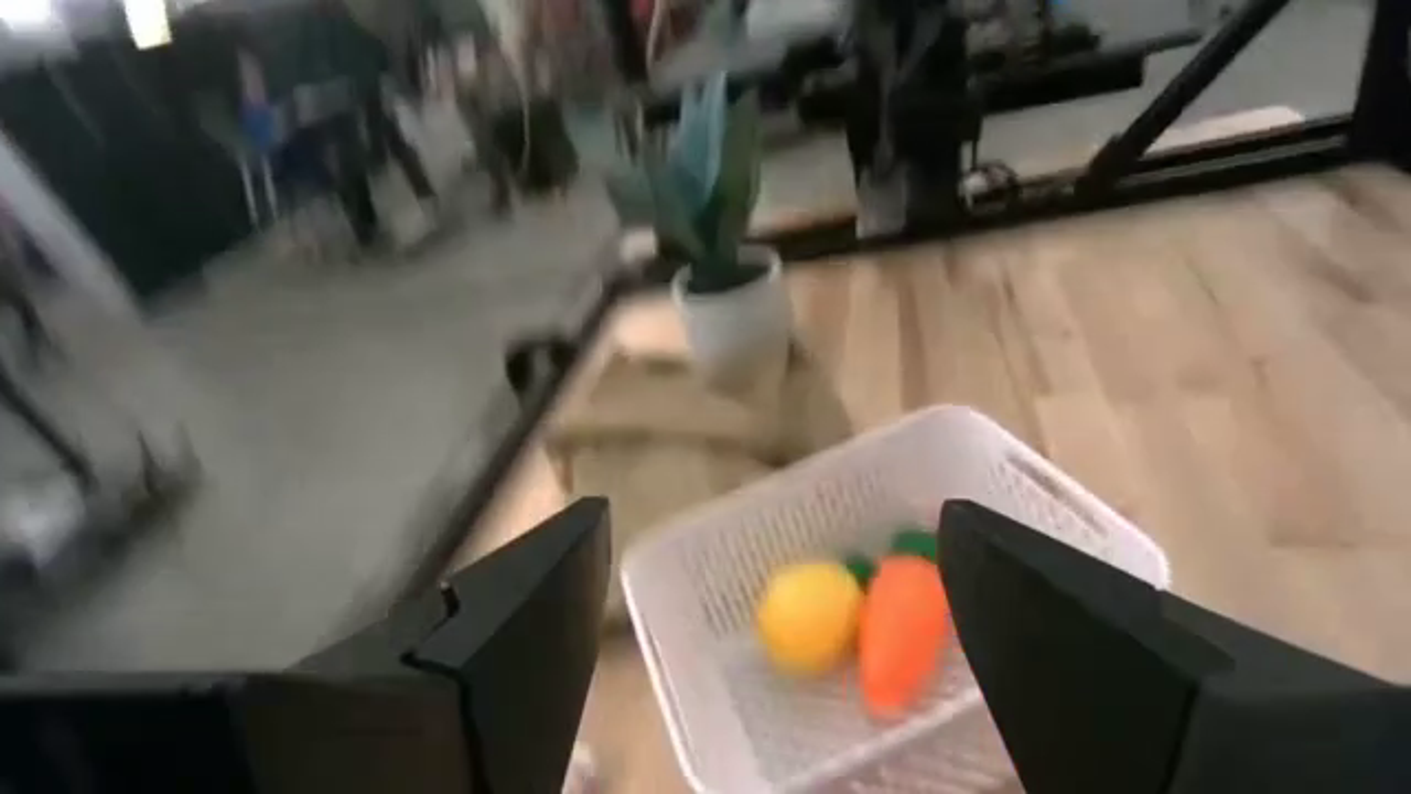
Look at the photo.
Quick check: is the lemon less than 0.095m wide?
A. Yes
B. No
A. Yes
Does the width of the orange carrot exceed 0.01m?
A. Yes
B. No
A. Yes
